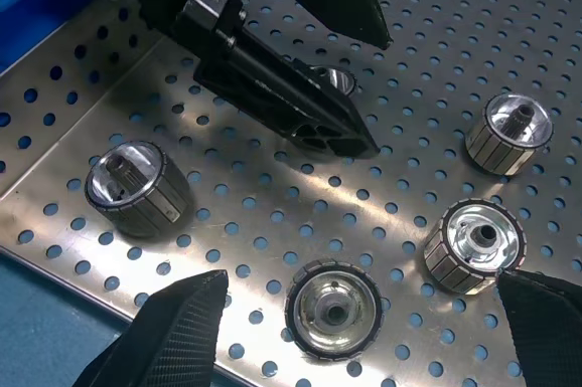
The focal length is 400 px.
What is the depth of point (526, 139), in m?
0.200
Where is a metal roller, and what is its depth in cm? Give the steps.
Position in the image: (477, 239)
Opposite edges: (429, 272), (514, 217)
Size in the image = sqrt((514 - 429)^2 + (272 - 217)^2) = 101 px
Real size ≈ 4.5 cm
Depth = focal length * real size / size in the image = 400 * 4.5 / 101 = 17.8 cm
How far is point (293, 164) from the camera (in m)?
0.210
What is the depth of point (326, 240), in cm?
19.4
